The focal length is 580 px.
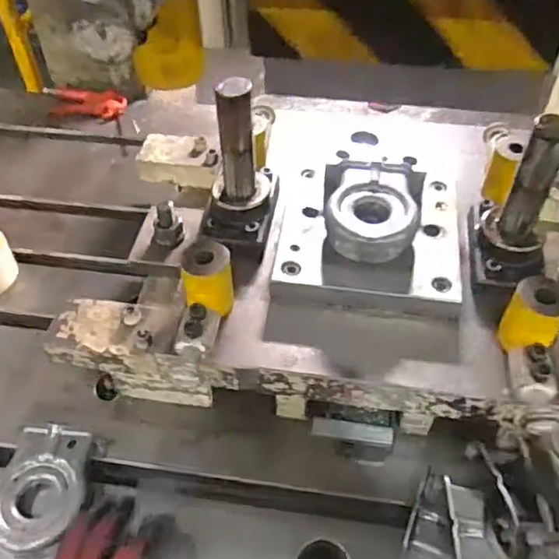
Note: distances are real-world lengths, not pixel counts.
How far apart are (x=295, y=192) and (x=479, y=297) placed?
25.0 cm

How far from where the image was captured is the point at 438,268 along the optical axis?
0.627m

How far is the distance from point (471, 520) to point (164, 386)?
33.5cm

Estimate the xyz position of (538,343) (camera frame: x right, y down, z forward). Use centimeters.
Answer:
(24.3, 6.0, 54.9)

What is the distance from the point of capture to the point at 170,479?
24.96 inches

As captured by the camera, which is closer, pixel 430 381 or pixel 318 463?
pixel 430 381

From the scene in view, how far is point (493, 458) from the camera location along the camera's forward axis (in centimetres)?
55.6

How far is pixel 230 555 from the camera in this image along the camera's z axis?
0.582m

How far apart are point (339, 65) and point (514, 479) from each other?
0.390 metres

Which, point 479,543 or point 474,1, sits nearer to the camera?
point 474,1

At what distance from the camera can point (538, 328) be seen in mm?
567

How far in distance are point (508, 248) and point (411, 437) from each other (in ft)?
0.759

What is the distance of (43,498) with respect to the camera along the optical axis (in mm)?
594

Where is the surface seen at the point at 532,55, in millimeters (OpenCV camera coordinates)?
(169, -149, 389)

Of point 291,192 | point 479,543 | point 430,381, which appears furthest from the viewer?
point 291,192

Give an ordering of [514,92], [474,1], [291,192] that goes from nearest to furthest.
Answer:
1. [474,1]
2. [514,92]
3. [291,192]

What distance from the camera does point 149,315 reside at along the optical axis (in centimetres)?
64.1

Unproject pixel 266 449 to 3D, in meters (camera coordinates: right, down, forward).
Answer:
(-0.014, 0.186, 0.638)

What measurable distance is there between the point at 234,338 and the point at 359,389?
5.36 inches

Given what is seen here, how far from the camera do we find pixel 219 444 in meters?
0.644

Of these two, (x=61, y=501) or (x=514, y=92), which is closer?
(x=514, y=92)

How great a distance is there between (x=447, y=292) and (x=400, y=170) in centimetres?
16.2

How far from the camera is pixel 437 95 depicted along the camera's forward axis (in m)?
0.426
